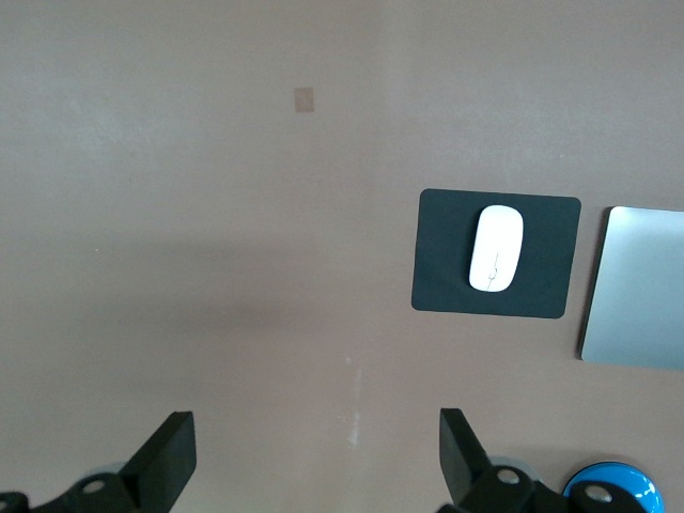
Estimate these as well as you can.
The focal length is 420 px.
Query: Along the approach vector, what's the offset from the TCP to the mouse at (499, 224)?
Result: Roughly 14.1 in ahead of the tips.
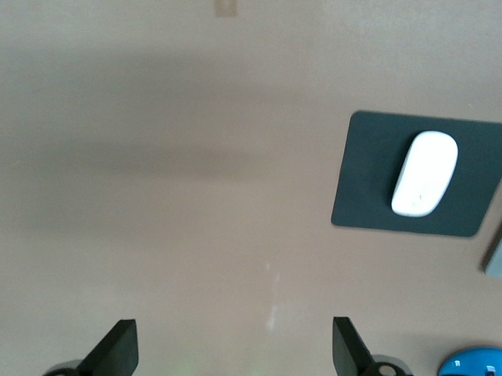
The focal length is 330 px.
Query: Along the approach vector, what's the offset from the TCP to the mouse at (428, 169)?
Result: Roughly 9.5 in ahead of the tips.
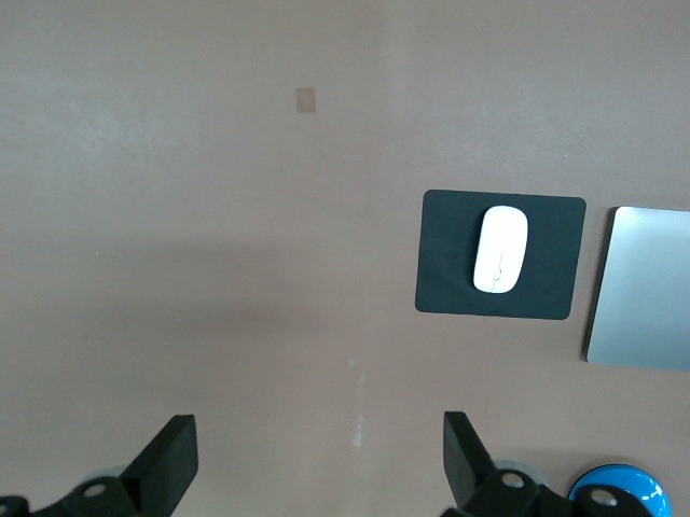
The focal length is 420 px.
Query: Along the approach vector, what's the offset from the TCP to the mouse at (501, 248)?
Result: Roughly 14.3 in ahead of the tips.
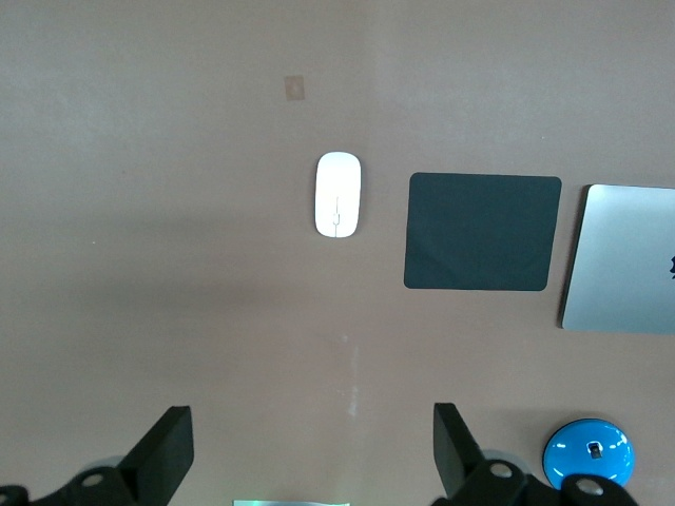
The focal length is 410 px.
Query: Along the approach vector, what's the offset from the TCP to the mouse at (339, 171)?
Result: Roughly 15.2 in ahead of the tips.
